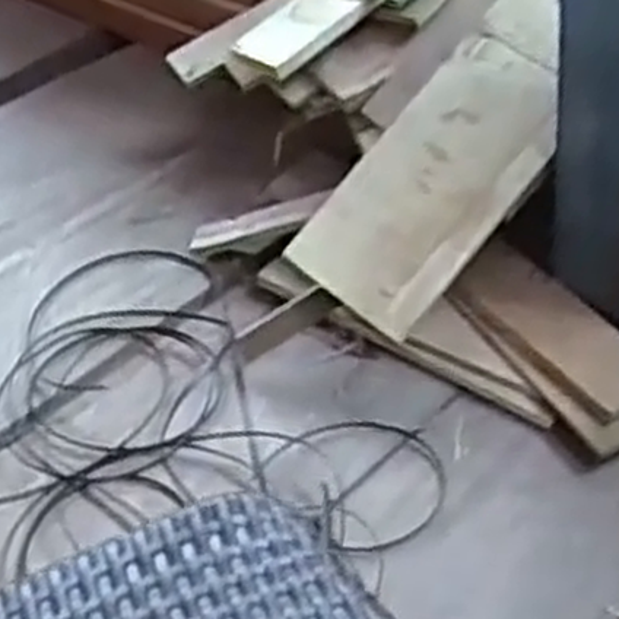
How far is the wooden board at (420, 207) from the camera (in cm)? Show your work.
Edge pixels: (536, 63), (338, 299)
Real size: about 33.2 cm
Size in pixels = sqrt((536 - 338)^2 + (299 - 63)^2) = 308 px
Focal length: about 1160 px
Distance from the camera = focal length * real size / size in pixels = 1160 * 33.2 / 308 = 125.0 cm
